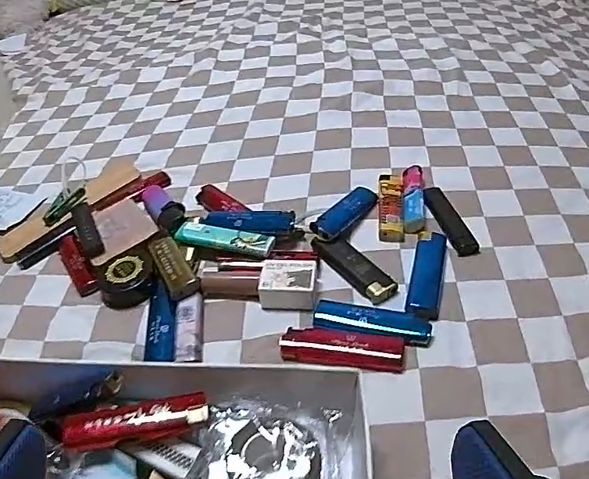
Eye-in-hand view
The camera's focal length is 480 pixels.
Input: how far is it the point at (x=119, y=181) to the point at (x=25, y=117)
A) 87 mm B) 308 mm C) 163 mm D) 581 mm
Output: B) 308 mm
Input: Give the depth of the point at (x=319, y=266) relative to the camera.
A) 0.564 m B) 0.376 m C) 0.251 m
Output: B) 0.376 m
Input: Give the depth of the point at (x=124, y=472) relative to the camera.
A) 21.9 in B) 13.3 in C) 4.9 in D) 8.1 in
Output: D) 8.1 in
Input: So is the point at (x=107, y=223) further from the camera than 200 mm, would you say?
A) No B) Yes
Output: B) Yes
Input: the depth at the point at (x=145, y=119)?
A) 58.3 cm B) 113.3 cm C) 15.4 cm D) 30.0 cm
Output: A) 58.3 cm
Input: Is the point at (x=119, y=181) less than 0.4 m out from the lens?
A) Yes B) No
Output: B) No
